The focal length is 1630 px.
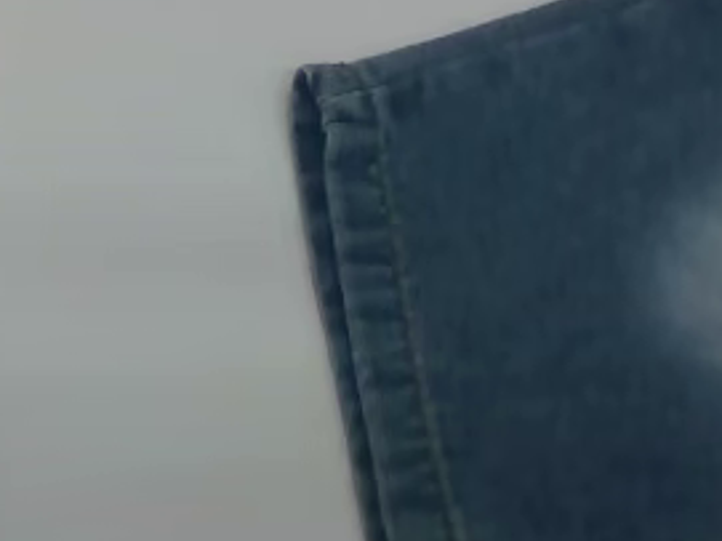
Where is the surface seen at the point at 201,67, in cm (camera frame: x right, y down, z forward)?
(-5.0, -6.3, 51.4)

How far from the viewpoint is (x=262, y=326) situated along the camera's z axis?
470 millimetres

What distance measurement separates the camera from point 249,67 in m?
0.514

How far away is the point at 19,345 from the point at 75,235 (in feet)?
0.131

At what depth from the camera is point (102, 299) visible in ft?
1.543

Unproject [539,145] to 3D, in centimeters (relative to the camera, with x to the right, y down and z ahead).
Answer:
(5.2, -3.7, 50.0)

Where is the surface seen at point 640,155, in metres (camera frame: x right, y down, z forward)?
(0.082, -0.033, 0.500)

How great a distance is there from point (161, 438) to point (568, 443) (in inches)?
4.45

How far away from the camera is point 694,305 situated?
480 mm

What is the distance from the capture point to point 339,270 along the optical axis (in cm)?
47.7

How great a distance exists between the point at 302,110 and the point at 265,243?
4.7 cm

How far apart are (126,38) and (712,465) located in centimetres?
22.0

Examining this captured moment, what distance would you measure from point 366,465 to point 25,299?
0.111 m

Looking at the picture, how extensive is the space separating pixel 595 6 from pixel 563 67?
0.024m

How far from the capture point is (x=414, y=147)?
498 mm

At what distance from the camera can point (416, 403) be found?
0.459 m

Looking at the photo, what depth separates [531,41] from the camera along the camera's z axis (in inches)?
20.29

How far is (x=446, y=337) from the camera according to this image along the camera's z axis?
46.9 cm
